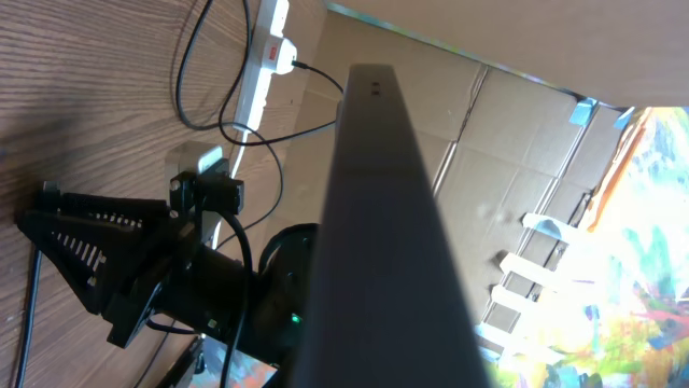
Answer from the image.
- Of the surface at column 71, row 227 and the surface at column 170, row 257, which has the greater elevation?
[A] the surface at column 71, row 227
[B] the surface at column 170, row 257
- [B] the surface at column 170, row 257
